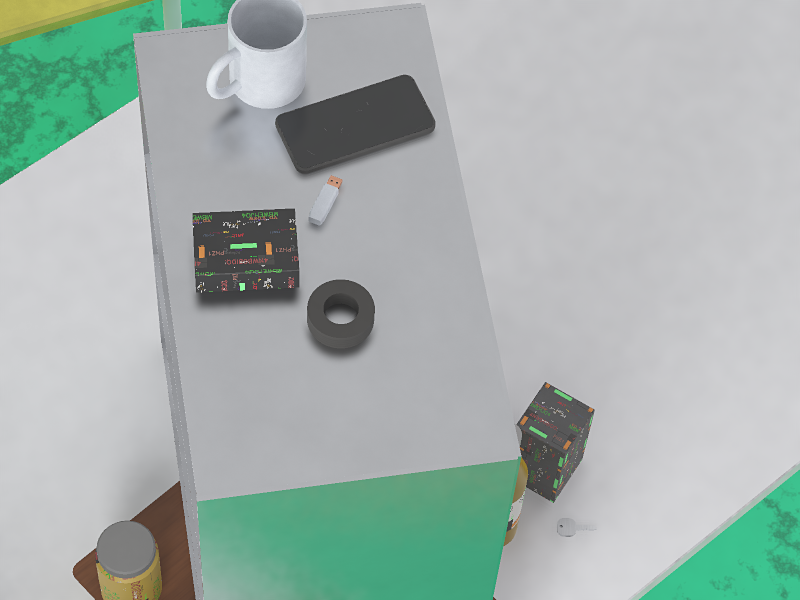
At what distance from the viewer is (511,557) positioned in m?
2.681

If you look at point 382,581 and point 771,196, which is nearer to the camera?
point 382,581

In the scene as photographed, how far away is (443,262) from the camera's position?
215.8cm

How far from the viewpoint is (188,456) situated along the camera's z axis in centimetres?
227.2

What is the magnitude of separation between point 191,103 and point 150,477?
0.624 metres

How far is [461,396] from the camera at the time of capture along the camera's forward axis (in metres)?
2.089

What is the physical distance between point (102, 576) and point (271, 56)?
687 millimetres

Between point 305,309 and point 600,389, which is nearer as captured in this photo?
point 305,309

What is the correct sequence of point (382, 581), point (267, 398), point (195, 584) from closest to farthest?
point (267, 398) < point (382, 581) < point (195, 584)

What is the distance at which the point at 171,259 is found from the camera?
2.147 meters

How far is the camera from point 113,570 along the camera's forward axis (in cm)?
252.8

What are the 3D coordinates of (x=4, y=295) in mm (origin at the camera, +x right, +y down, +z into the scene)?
(-476, -5, 2824)

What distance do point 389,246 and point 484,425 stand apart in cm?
20.2

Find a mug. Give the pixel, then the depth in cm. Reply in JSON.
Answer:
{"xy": [262, 67], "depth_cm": 217.7}

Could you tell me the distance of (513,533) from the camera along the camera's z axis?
2678mm

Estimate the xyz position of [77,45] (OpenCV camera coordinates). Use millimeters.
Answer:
(-561, -443, 4081)

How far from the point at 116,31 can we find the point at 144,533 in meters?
1.723

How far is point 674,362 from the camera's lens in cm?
281.8

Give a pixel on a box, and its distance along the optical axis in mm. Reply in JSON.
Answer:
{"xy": [553, 439], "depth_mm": 2616}
